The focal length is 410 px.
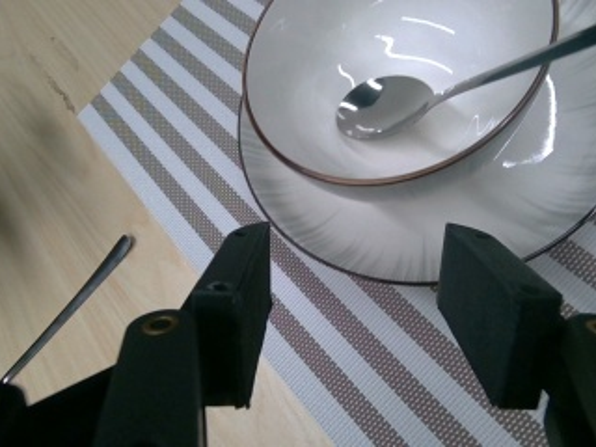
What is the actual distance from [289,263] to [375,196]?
0.275 ft

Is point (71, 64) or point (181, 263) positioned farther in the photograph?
point (71, 64)

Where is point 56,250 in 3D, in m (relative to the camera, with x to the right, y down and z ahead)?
(-0.165, 0.019, 0.285)

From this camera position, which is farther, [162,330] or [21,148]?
[21,148]

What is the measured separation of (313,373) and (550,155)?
0.486ft

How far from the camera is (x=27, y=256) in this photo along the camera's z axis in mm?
294

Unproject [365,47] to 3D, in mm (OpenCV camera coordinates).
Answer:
(32, -83, 190)

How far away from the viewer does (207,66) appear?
282 millimetres

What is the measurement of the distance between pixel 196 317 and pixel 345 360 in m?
0.14

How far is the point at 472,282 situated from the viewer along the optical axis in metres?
0.08

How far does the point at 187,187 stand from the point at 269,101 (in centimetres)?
10.8

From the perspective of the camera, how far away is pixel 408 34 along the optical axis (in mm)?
183

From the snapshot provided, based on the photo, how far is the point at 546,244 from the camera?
0.14m

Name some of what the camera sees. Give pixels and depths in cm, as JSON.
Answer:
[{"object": "plate", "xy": [520, 198], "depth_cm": 17.4}, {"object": "white bowl", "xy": [313, 56], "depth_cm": 18.7}, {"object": "spoon", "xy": [390, 107], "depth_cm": 18.4}]

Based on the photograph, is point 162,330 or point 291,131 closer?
point 162,330

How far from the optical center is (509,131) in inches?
4.86

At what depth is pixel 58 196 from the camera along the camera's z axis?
0.30 m

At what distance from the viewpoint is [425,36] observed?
180mm
